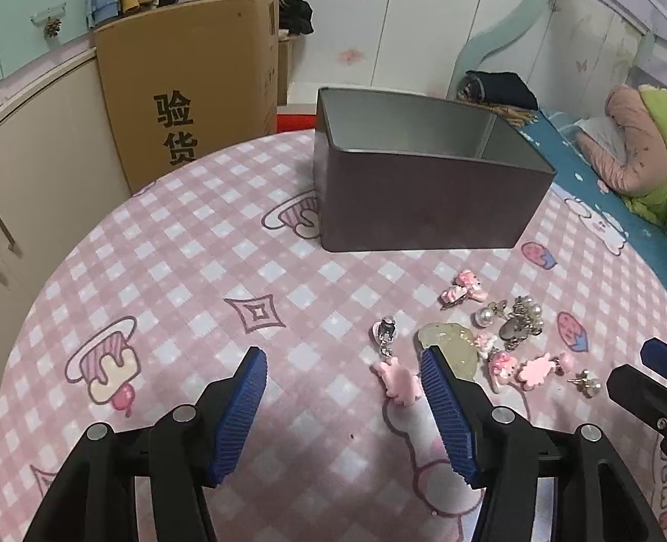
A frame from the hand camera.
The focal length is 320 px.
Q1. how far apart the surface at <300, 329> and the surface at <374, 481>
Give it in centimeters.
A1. Just about 8.1 centimeters.

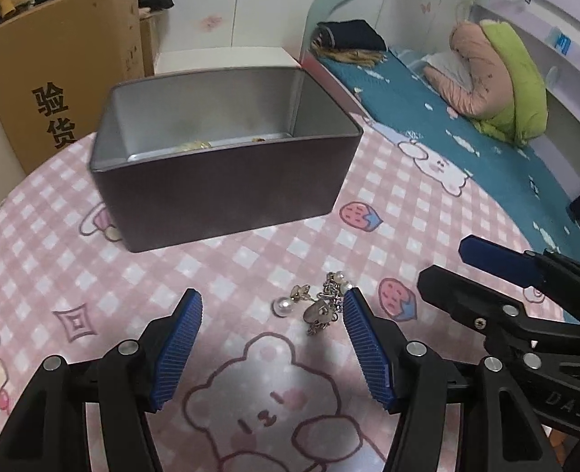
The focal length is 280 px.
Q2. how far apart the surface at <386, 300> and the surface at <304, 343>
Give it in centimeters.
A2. Just about 5.9 centimeters.

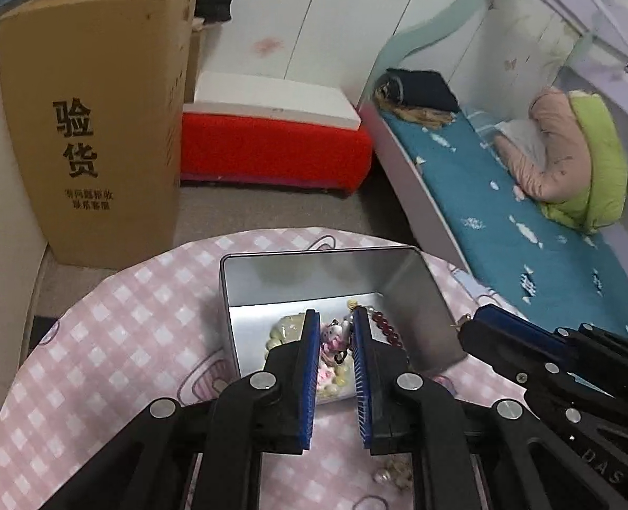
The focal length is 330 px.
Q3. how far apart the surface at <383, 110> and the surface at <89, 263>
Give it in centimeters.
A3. Just about 129.1 centimeters.

